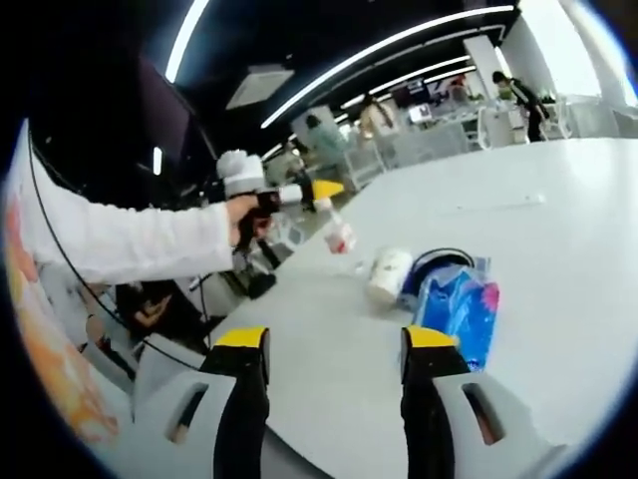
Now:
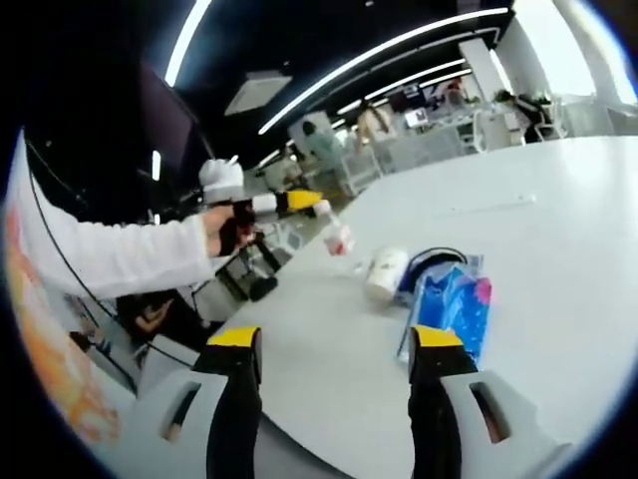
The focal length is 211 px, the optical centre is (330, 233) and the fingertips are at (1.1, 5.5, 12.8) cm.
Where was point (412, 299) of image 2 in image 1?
[416, 303]
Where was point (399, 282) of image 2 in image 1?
[402, 284]
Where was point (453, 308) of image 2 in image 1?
[459, 315]
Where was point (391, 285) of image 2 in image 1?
[394, 288]
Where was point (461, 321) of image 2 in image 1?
[466, 328]
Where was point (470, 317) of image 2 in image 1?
[476, 324]
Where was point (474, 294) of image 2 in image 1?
[481, 300]
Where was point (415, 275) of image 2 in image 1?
[419, 277]
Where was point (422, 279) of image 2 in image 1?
[427, 283]
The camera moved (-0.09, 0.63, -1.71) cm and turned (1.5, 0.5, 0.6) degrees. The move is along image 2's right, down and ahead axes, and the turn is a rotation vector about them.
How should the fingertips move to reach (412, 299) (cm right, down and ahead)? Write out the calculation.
Match in image 1: (416, 303)
Lens distortion: small
With the camera's turn undone = (416, 303) rotated by (-1.5, -0.5, -0.6) degrees = (415, 308)
Disparity in y = 308 − 299 = 9 px, too small to triangulate
Depth by eye ≈ 31.3 cm
Right of the camera ≈ 13.3 cm
Down from the camera ≈ 10.8 cm
From the fingertips = (right, down, depth) − fingertips = (13.3, 10.8, 31.3) − (1.1, 5.5, 12.8) = (12.2, 5.3, 18.5) cm
If I closed now, would that point be between the fingertips? no
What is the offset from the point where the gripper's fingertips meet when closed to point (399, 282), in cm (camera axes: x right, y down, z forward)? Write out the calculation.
Match in image 1: (402, 284)
Lens distortion: small
With the camera's turn undone = (402, 284) rotated by (-1.5, -0.5, -0.6) degrees = (401, 289)
Disparity in y = 289 − 282 = 7 px, too small to triangulate
Depth by eye ≈ 32.4 cm
Right of the camera ≈ 11.2 cm
Down from the camera ≈ 8.0 cm
From the fingertips = (right, down, depth) − fingertips = (11.2, 8.0, 32.4) − (1.1, 5.5, 12.8) = (10.1, 2.5, 19.6) cm
If I closed now, would that point be between the fingertips? no
